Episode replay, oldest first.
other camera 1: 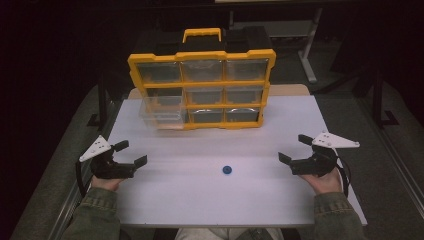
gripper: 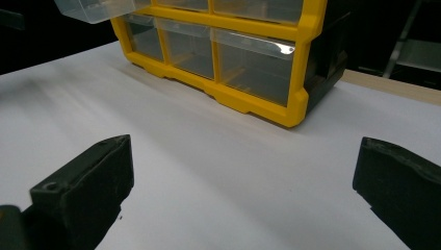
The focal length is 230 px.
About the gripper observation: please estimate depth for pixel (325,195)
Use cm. 20.7 cm, roughly.
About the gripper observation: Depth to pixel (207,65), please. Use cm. Looks like 33.8 cm.
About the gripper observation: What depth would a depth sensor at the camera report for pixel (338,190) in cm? Estimated at 21.1 cm.
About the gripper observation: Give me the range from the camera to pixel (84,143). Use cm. It's about 29.0 cm away.
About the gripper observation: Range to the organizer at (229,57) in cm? Somewhere near 30.2 cm.
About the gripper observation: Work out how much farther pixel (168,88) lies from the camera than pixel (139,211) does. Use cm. That's about 18.1 cm.
